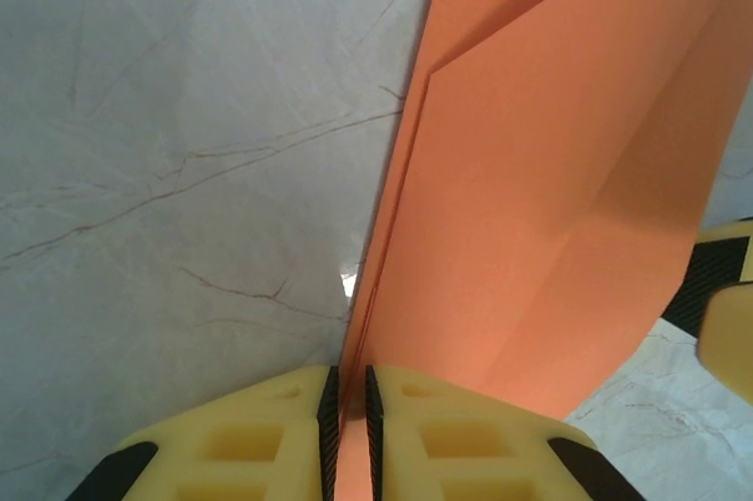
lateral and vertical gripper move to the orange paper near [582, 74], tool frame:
4.6cm right and 5.3cm up
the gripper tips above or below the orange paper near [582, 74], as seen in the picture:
below
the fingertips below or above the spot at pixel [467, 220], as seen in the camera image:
below
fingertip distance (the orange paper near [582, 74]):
7.7cm
